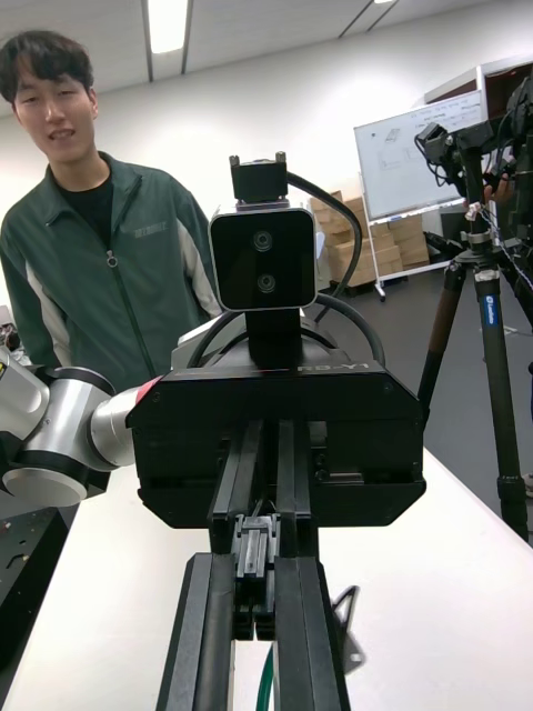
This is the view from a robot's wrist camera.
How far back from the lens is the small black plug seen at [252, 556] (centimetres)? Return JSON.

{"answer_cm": 9}

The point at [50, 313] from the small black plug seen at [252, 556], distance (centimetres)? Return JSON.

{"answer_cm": 113}

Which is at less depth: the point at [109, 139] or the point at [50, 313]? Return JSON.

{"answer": "point at [50, 313]"}

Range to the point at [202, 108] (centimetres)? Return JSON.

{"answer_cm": 438}

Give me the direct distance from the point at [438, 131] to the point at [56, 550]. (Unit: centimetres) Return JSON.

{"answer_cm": 210}

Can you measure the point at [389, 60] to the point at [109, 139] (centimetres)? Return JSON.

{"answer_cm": 298}

